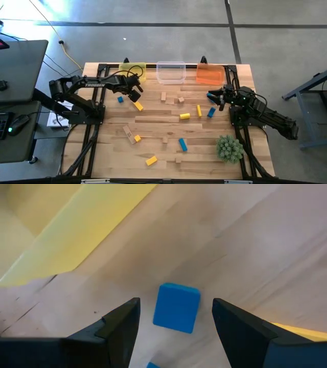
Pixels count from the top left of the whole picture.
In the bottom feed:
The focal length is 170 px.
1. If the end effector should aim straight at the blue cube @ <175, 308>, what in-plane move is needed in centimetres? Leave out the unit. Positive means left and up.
[+0.1, -1.1]
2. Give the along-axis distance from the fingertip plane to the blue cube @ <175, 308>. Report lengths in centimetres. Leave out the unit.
1.7
